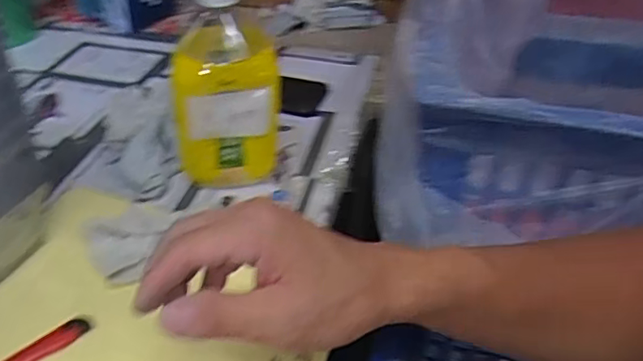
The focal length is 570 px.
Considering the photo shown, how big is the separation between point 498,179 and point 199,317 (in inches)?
14.53

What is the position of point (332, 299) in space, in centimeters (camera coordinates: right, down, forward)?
(0.4, 6.2, 30.6)

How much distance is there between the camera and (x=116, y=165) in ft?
1.892

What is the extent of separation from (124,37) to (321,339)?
0.688m

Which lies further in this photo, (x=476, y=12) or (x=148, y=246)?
(x=476, y=12)

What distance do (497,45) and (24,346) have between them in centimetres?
75.0

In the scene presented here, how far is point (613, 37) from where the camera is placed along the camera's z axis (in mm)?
1222

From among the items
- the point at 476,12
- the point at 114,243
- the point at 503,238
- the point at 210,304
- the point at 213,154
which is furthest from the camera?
the point at 476,12

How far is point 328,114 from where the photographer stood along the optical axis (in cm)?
69.1

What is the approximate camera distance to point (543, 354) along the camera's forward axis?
40.1 centimetres

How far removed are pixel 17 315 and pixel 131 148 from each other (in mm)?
213

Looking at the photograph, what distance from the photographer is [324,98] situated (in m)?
0.718

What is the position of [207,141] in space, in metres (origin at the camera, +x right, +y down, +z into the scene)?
(-0.108, -0.036, 0.522)

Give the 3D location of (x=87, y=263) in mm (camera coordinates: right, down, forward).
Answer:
(-201, 72, 465)

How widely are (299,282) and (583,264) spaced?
18.7 cm

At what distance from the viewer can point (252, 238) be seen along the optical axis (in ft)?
0.990

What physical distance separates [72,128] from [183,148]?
0.209 meters

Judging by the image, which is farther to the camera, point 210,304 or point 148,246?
point 148,246

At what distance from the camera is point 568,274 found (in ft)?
1.241

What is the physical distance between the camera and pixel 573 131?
51.9 cm

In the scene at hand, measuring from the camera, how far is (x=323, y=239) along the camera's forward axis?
31.7 cm

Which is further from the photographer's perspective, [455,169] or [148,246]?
[455,169]

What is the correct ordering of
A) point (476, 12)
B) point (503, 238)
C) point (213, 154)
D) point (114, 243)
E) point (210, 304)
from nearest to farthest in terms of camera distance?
point (210, 304)
point (114, 243)
point (213, 154)
point (503, 238)
point (476, 12)
